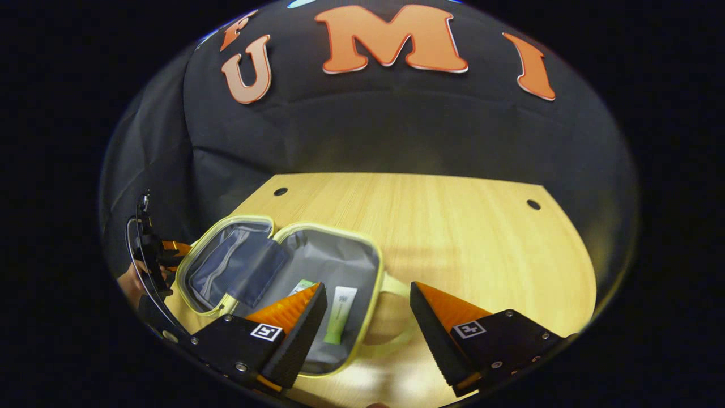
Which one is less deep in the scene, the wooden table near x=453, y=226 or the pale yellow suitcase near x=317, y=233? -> pale yellow suitcase
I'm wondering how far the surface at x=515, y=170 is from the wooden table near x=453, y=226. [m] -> 0.381
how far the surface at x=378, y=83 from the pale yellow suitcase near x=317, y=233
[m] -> 0.437
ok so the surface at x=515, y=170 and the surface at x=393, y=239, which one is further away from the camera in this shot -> surface at x=515, y=170
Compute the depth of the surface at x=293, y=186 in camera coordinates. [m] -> 0.574
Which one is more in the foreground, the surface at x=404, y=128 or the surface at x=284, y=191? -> surface at x=404, y=128
